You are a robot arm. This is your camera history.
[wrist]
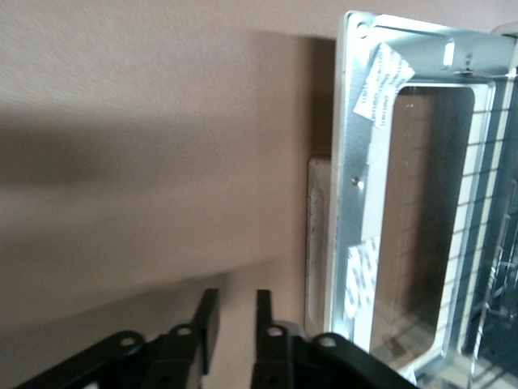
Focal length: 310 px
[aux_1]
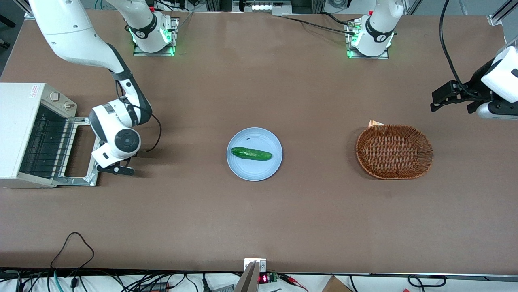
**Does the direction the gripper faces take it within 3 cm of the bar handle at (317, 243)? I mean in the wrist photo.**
No

